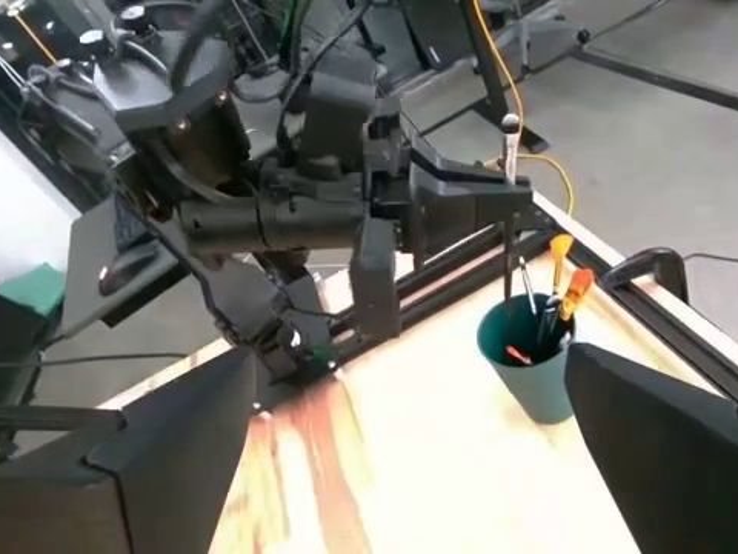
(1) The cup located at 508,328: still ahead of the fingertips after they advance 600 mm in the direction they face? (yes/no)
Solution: No
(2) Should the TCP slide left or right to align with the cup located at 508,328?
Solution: right
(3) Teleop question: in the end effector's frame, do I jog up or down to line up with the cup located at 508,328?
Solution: Down
